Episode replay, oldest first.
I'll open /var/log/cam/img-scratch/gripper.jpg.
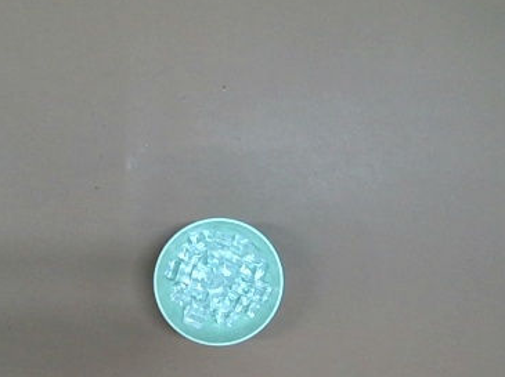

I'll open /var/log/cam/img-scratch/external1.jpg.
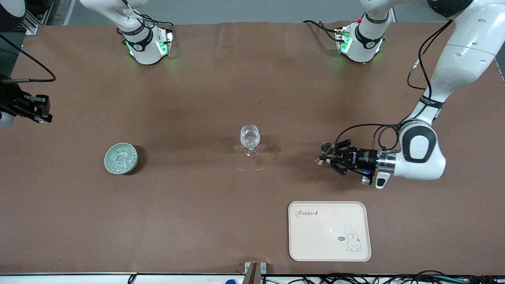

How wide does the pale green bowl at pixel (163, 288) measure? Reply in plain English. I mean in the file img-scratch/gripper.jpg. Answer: Maybe 5.4 inches.
